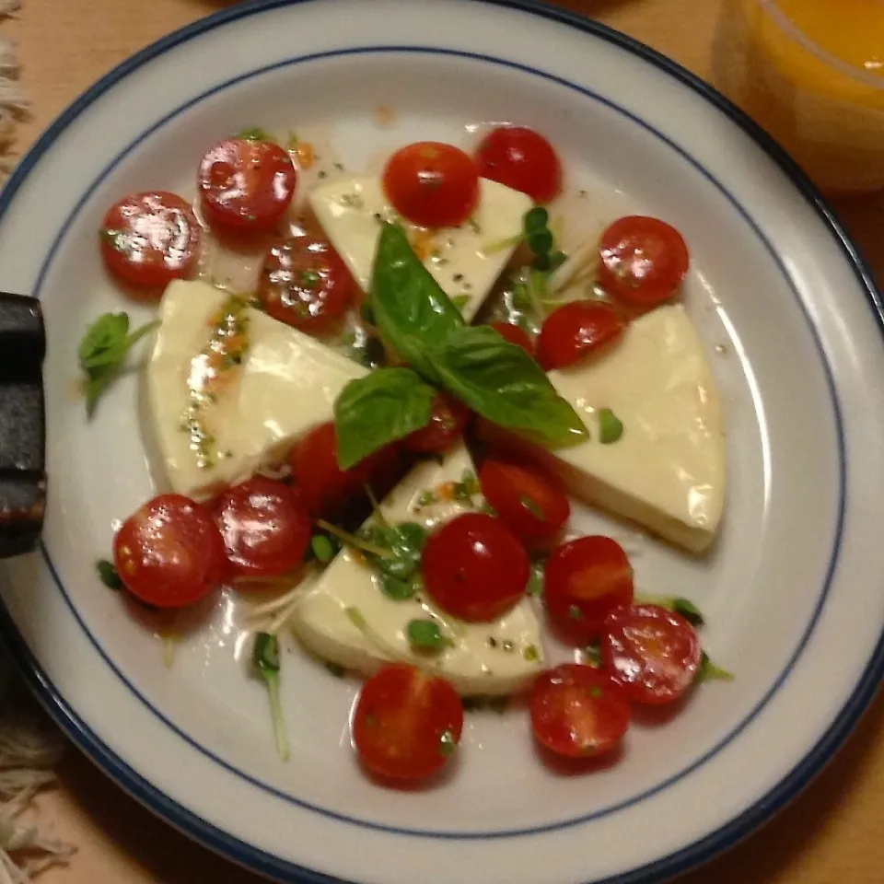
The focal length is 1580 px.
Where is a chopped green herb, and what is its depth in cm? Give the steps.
Location: (272, 682)
Edge pixels: (261, 633), (284, 761)
Apparent size = sqrt((284 - 261)^2 + (761 - 633)^2) = 130 px
Real size ≈ 3.1 cm
Depth = focal length * real size / apparent size = 1580 * 3.1 / 130 = 37.7 cm
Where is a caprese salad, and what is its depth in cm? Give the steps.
Location: (415, 430)
Edge pixels: (157, 191), (682, 692)
Apparent size = sqrt((682 - 157)^2 + (692 - 191)^2) = 726 px
Real size ≈ 18.2 cm
Depth = focal length * real size / apparent size = 1580 * 18.2 / 726 = 39.6 cm
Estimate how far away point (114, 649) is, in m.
0.361
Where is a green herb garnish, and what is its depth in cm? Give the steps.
Location: (440, 366)
Edge pixels: (374, 315), (580, 440)
Apparent size = sqrt((580 - 374)^2 + (440 - 315)^2) = 241 px
Real size ≈ 5.9 cm
Depth = focal length * real size / apparent size = 1580 * 5.9 / 241 = 38.7 cm
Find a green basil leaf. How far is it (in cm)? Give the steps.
Location: (505, 387)
Edge pixels: (444, 343), (582, 440)
Apparent size = sqrt((582 - 444)^2 + (440 - 343)^2) = 169 px
Real size ≈ 4.1 cm
Depth = focal length * real size / apparent size = 1580 * 4.1 / 169 = 38.3 cm
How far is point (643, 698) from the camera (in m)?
0.378
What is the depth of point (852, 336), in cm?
40.4
